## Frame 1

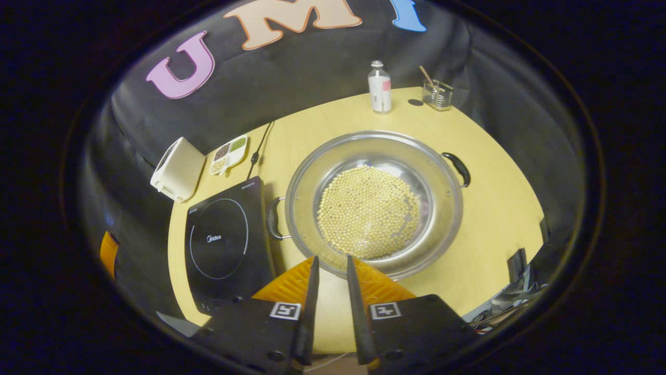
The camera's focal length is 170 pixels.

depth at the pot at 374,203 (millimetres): 303
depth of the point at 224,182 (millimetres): 432
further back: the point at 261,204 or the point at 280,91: point at 280,91
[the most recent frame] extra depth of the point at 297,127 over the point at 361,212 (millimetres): 189
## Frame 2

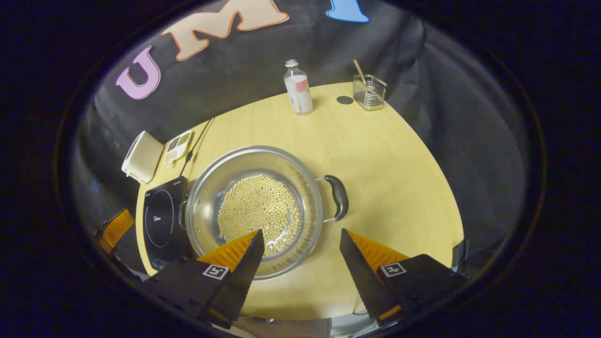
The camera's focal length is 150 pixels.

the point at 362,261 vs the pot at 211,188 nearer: point at 362,261
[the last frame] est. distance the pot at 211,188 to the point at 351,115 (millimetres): 425
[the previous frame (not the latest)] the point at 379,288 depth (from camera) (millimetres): 90
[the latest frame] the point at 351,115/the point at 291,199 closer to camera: point at 291,199
